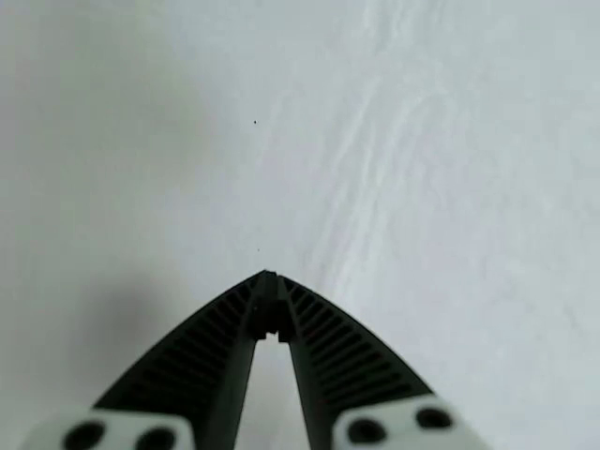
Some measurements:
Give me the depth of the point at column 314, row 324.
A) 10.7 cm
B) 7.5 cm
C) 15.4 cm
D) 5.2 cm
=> A
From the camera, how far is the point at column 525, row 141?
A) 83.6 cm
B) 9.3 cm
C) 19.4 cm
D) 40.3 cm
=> C
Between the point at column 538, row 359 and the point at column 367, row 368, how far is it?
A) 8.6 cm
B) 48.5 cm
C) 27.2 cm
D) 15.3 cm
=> D
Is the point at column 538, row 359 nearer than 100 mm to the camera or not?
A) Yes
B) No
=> B
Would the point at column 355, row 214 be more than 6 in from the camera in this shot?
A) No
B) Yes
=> B
